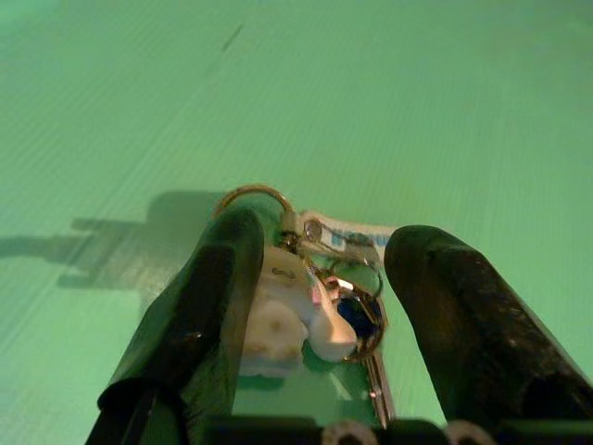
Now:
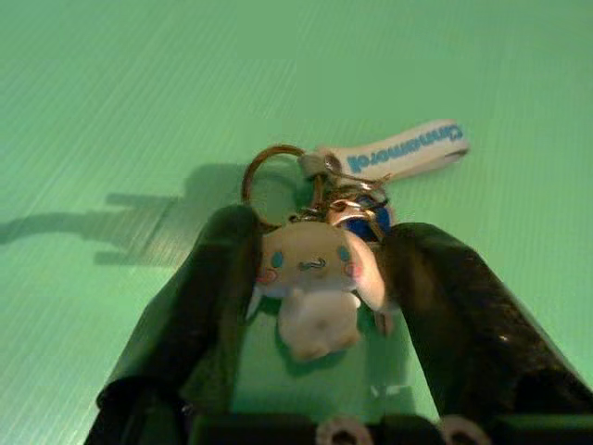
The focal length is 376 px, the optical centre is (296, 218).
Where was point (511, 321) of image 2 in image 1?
on the gripper
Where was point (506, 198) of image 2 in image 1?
hidden
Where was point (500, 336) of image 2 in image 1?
on the gripper
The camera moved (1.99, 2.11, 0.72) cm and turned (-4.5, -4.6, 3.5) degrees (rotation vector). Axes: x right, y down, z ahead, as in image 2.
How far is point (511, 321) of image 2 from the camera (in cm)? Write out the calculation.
In image 1: it moves with the camera, so can't triangulate
Depth by eye ≈ 6.1 cm
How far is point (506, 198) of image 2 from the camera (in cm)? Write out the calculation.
In image 1: hidden, so can't triangulate
Depth by eye ≈ 13.7 cm
